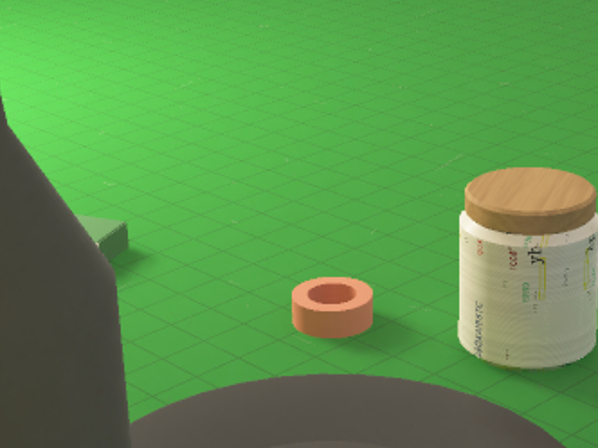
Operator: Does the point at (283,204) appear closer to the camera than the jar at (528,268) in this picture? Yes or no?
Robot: No
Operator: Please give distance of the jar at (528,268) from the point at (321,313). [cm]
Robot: About 14.3 cm, straight-line.
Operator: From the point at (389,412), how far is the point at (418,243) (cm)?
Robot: Somewhere around 26.3 cm.
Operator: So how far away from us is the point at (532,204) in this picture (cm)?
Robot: Approximately 85.0 cm.
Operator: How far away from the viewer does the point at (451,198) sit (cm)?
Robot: Estimated at 114.2 cm.
